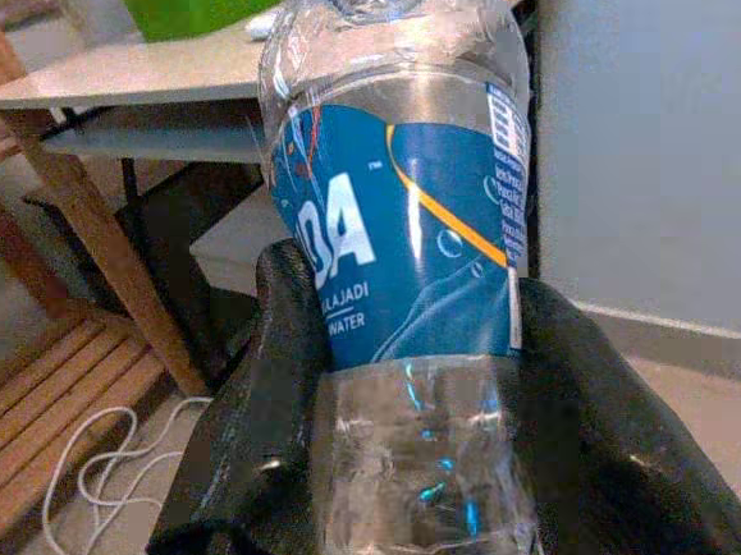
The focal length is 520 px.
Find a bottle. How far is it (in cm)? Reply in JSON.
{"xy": [394, 77], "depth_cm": 8.1}
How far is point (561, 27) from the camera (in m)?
0.665
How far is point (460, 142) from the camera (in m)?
0.080
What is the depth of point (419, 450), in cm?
7.2
